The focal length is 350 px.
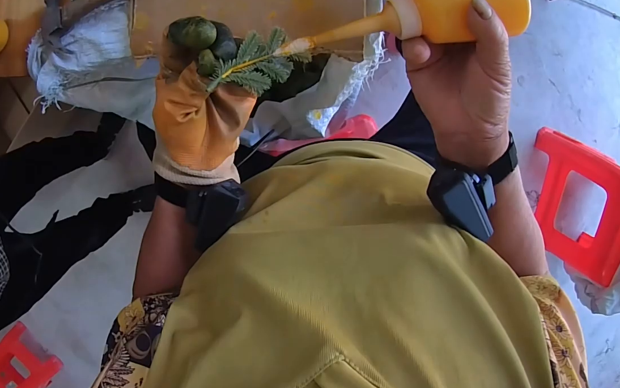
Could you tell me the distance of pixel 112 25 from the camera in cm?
29.3

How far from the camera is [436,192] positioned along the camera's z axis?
24.7 centimetres

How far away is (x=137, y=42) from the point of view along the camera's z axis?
28.9cm

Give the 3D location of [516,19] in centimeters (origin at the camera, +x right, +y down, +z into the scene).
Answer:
(14.5, -11.4, 18.3)

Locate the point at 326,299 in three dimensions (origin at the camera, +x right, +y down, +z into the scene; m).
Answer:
(0.012, 0.068, 0.221)

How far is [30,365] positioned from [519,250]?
7.665 feet

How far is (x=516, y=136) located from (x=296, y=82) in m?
0.819

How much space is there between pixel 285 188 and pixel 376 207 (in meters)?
0.092

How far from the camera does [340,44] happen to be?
0.922ft

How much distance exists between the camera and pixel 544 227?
3.021 feet

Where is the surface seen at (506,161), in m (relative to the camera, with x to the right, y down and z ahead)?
(0.165, -0.027, 0.255)

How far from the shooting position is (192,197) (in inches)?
11.72

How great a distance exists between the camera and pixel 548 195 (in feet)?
3.005

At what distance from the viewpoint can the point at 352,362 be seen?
6.86 inches

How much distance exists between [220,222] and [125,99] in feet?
0.903

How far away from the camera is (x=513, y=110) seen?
0.987 meters

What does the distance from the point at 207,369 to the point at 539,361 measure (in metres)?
0.217
